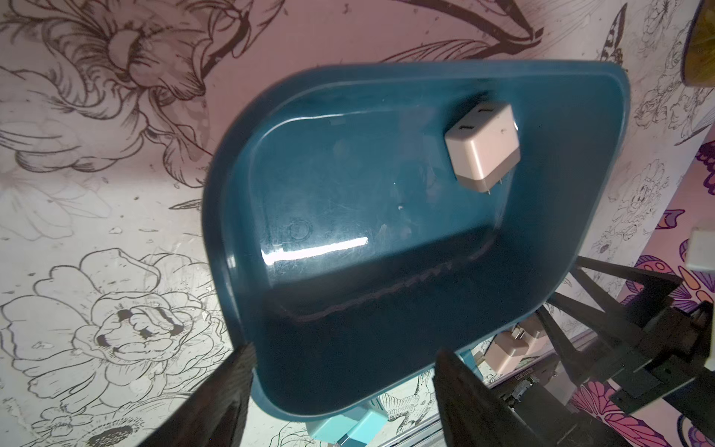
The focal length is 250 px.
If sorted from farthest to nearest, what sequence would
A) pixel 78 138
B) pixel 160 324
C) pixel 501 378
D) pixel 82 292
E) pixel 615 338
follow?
pixel 501 378
pixel 615 338
pixel 160 324
pixel 82 292
pixel 78 138

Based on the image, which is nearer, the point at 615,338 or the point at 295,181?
the point at 295,181

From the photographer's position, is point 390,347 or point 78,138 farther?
point 390,347

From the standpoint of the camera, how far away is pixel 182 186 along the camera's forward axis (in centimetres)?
13.0

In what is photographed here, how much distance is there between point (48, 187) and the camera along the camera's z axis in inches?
4.32

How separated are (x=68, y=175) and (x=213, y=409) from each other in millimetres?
118

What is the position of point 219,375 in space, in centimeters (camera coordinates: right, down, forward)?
(-3.9, 4.5, 7.7)

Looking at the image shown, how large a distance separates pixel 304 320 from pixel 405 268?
0.09 m

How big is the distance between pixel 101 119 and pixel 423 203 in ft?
0.61

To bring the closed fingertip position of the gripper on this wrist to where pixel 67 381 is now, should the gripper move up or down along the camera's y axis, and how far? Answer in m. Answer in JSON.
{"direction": "down", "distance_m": 0.036}

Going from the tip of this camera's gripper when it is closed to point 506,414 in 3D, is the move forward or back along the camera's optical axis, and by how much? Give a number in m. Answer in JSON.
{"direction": "back", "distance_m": 0.034}

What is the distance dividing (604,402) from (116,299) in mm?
939

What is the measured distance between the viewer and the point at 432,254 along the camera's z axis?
21.5cm

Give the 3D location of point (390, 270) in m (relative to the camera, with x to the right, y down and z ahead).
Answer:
(0.036, 0.038, 0.201)

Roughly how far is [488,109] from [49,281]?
0.26 meters

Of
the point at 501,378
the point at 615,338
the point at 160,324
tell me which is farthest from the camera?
the point at 501,378

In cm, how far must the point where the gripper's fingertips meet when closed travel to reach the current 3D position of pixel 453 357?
3.8

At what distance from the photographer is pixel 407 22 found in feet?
0.48

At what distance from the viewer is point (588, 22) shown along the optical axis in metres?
0.20

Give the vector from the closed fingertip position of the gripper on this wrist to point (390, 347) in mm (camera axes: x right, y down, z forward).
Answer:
(30, 30, 73)

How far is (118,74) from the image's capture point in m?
0.11

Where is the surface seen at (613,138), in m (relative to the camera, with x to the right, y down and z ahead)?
(0.169, -0.048, 0.158)

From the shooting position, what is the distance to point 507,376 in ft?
1.39

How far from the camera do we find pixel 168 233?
0.444 feet

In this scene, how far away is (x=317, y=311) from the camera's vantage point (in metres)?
0.18

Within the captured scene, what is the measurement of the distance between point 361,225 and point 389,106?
74 millimetres

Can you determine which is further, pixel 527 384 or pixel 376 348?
pixel 527 384
